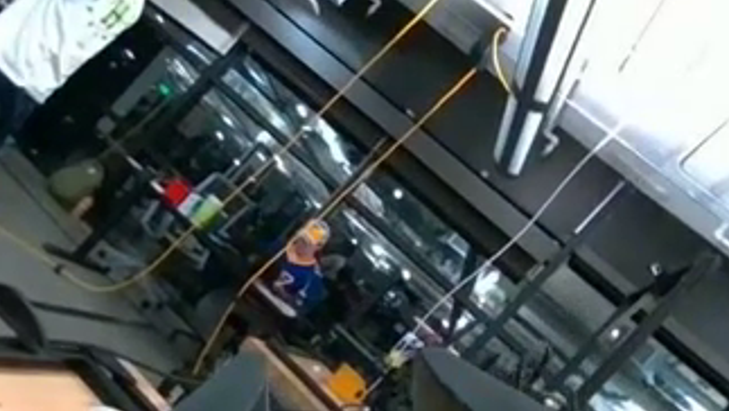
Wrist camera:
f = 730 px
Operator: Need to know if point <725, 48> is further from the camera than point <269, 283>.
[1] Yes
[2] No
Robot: [2]
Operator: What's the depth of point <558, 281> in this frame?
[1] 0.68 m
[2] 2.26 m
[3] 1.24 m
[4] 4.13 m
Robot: [4]
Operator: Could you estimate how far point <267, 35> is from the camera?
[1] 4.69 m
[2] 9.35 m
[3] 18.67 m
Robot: [1]
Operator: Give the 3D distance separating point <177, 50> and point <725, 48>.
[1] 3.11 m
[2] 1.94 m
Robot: [1]
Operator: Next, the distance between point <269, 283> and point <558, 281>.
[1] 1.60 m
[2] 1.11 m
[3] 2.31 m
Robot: [1]
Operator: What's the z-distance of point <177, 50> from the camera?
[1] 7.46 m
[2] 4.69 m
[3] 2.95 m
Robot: [2]
